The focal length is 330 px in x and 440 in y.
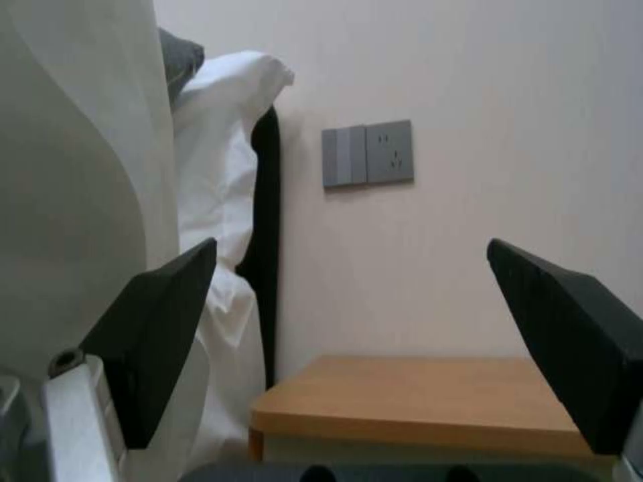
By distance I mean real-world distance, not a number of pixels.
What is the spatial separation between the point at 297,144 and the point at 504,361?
45.9 centimetres

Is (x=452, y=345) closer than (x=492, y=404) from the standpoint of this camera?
No

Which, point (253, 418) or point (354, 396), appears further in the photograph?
point (354, 396)

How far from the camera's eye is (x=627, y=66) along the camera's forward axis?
0.537 metres

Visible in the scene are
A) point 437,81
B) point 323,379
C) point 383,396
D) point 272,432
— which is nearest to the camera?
point 272,432

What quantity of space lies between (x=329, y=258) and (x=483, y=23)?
0.430 metres

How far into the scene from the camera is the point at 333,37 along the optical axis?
2.181 feet

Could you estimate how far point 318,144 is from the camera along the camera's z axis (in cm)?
64.9

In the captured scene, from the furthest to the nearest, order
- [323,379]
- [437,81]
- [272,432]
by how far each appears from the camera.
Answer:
[437,81] → [323,379] → [272,432]

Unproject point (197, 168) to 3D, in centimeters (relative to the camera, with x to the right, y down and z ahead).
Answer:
(-18.5, -8.0, 48.5)

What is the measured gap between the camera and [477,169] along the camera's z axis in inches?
22.70

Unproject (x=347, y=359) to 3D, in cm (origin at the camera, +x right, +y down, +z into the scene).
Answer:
(4.1, 14.5, 53.8)

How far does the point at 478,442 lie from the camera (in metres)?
0.227

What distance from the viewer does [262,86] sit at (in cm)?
59.1

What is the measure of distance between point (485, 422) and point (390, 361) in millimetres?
287

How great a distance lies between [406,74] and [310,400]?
0.502 m

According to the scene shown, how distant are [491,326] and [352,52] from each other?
0.459 meters

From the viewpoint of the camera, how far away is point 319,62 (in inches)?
26.26

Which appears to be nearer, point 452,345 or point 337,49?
point 452,345

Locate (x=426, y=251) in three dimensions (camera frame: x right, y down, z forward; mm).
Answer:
(183, 14, 583)

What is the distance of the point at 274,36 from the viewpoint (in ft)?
2.282

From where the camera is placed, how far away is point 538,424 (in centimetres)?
23.2

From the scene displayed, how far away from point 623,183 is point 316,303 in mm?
526
